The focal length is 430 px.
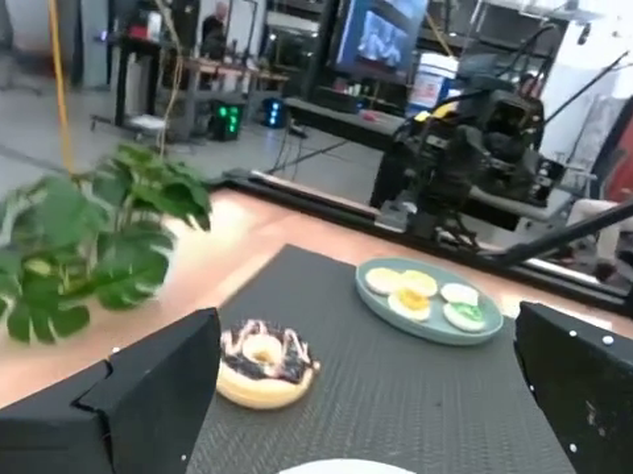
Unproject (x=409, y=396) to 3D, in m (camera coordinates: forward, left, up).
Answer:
(0.369, -0.081, -0.140)

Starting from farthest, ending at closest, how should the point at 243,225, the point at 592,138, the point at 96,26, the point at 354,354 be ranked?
the point at 96,26, the point at 592,138, the point at 243,225, the point at 354,354

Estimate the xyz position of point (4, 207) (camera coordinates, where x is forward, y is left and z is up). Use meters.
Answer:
(0.365, 0.264, 0.025)

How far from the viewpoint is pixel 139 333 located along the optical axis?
0.36 metres

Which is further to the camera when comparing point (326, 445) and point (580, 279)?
point (580, 279)

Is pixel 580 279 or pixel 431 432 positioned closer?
pixel 431 432

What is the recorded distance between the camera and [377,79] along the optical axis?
54.16 inches

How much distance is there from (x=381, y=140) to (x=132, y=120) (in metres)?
3.95

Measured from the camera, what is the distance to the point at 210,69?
15.150 feet

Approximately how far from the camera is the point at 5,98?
4467 mm

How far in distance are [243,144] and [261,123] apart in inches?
20.85

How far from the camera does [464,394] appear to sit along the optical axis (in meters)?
0.39

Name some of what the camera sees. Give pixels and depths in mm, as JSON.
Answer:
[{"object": "chocolate donut", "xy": [265, 362], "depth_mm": 323}]

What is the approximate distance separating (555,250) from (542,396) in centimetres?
69.6

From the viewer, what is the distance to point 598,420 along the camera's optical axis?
76 mm

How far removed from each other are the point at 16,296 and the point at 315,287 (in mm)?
303

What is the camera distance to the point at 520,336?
0.10 m

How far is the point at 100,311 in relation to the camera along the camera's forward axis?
383 millimetres
